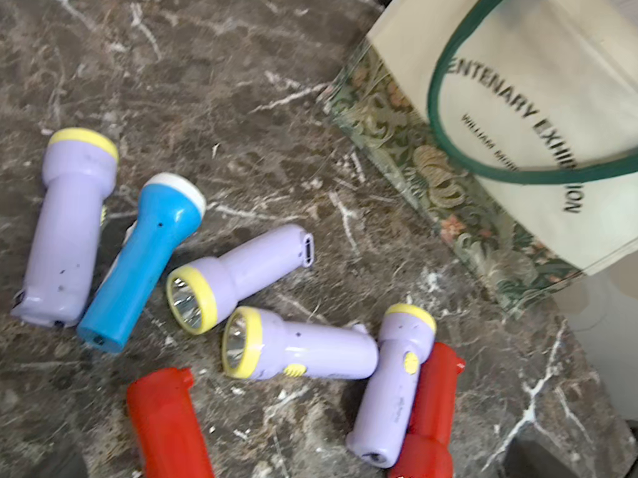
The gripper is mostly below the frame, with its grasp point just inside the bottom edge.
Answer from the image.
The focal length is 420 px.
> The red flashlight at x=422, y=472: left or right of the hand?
right
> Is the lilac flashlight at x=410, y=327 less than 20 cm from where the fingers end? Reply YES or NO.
NO
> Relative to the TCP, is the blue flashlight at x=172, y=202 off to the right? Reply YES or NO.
NO
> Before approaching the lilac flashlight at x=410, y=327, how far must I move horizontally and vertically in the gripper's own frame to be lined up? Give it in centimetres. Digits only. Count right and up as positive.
(9.8, -14.1)
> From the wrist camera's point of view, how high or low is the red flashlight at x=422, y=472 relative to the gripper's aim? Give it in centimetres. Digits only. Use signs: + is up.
-19.4
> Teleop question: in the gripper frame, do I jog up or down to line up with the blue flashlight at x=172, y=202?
down
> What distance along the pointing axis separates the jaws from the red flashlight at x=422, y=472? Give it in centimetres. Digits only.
13.2
